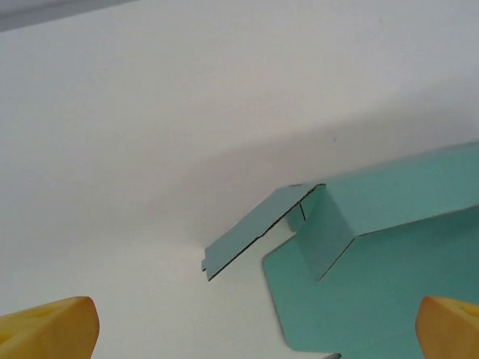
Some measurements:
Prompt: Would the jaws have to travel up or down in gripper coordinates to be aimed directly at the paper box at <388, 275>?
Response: Down.

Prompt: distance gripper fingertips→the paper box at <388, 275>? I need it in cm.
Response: ~20.9 centimetres.

